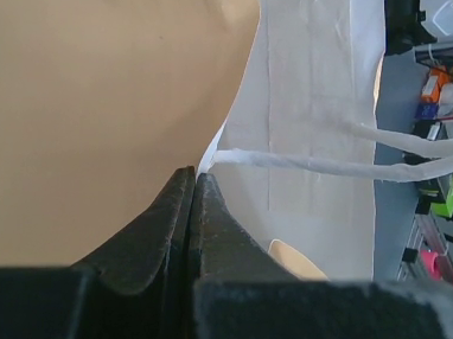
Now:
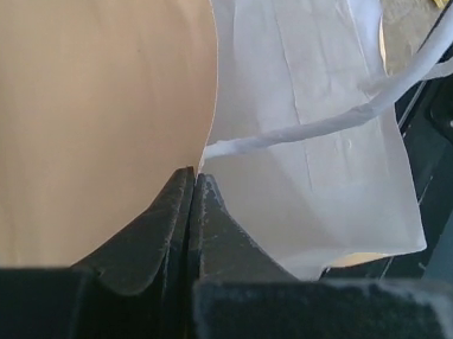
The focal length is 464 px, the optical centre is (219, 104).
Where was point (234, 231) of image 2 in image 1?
on the gripper
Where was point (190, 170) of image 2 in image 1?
on the gripper
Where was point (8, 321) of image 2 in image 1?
on the gripper
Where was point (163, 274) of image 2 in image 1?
on the gripper
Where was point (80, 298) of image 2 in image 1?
on the gripper
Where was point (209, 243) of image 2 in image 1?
on the gripper
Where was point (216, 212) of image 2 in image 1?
on the gripper
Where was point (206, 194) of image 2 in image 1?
on the gripper
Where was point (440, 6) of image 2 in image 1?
out of view
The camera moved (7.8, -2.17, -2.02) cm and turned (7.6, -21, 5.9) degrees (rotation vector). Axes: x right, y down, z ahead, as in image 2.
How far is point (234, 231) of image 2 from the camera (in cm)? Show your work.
Match in image 1: it moves with the camera, so can't triangulate
Estimated depth ≈ 9.4 cm
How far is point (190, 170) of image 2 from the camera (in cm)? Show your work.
Match in image 1: it moves with the camera, so can't triangulate
Estimated depth ≈ 14.1 cm
